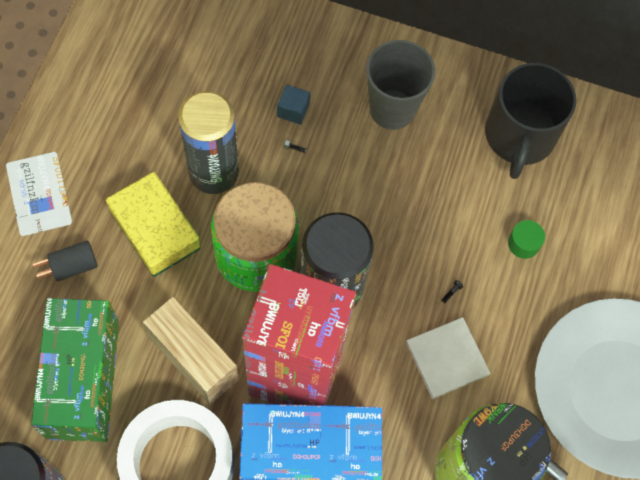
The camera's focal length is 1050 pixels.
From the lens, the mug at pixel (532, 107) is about 1161 mm away.
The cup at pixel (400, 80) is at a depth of 1145 mm.
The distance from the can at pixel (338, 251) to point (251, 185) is 114 mm.
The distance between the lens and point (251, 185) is 1011 mm.
